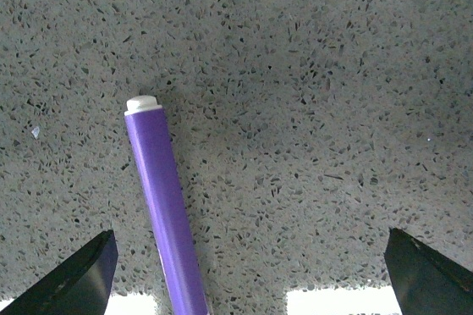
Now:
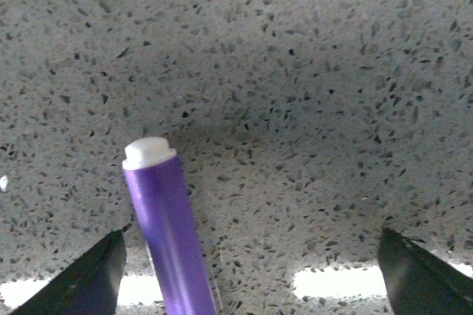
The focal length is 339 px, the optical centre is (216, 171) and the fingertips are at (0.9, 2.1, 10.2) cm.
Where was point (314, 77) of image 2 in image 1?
[257, 57]
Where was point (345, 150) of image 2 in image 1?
[281, 109]
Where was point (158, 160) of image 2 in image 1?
[150, 108]
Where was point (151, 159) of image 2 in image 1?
[145, 107]
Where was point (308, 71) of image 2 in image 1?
[253, 53]
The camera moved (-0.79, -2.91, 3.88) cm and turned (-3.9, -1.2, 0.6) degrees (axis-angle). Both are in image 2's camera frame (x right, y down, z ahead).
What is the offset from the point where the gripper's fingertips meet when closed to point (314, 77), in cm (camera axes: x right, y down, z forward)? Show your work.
Same point in image 1: (257, 57)
Lens distortion: small
Corrected for the turn = (257, 57) rotated by (3.9, 1.2, -0.6) degrees = (264, 30)
Parallax in x = 264 - 314 = -50 px
Pixels from centre = 264 - 216 = 48 px
Depth = (focal length * move right - pixels from centre * move ahead) / parallax = (339 * (-0.79) - 48 * 3.88) / (-50) = (-267.81 - 186.24) / (-50) = -454.05 / (-50) = 9.1 cm
Right of the camera = (x - centre x) * depth / focal length = (314 - 216) * 9.1 / 339 = 2.6 cm
Down from the camera = (y - centre y) * depth / focal length = (77 - 171) * 9.1 / 339 = -2.5 cm
Offset = (right, down, depth) - fingertips = (2.6, -2.5, 9.1) - (0.9, 2.1, 10.2) = (1.7, -4.6, -1.1) cm
Between the fingers? no
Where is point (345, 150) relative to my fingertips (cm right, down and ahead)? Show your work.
Same point in image 1: (281, 109)
Lens distortion: small
Corrected for the turn = (281, 109) rotated by (3.9, 1.2, -0.6) degrees = (289, 84)
Parallax in y = 84 - 150 = -66 px
Pixels from centre = 84 - 171 = -87 px
Depth = (focal length * move down - pixels from centre * move ahead) / parallax = (339 * (-2.91) - (-87) * 3.88) / (-66) = (-986.49 - (-337.56)) / (-66) = -648.93 / (-66) = 9.8 cm
Right of the camera = (x - centre x) * depth / focal length = (345 - 216) * 9.8 / 339 = 3.7 cm
Down from the camera = (y - centre y) * depth / focal length = (150 - 171) * 9.8 / 339 = -0.6 cm
Offset = (right, down, depth) - fingertips = (3.7, -0.6, 9.8) - (0.9, 2.1, 10.2) = (2.8, -2.7, -0.4) cm
Between the fingers? no
